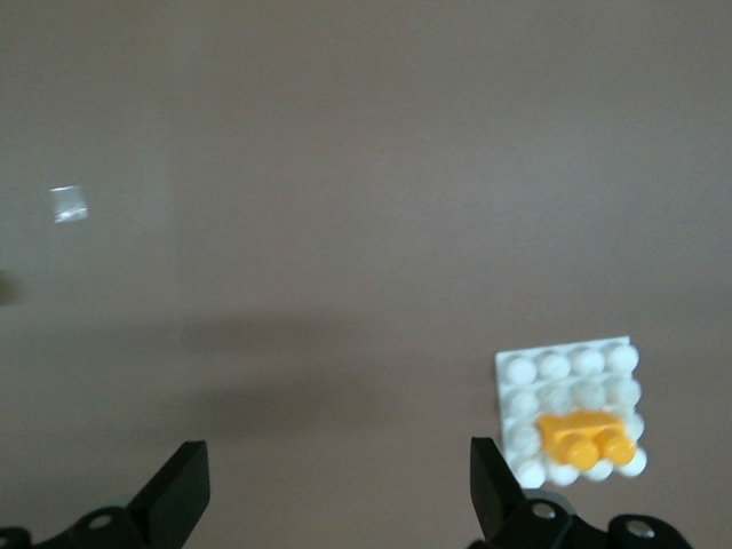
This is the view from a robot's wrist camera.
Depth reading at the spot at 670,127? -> 40.6 cm
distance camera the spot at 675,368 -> 41.6 cm
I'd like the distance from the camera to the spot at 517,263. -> 40.7 cm
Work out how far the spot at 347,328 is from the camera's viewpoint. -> 40.4 cm
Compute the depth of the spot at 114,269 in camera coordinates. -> 39.4 cm
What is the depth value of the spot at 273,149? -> 39.5 cm
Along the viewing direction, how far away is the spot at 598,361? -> 39.5 cm
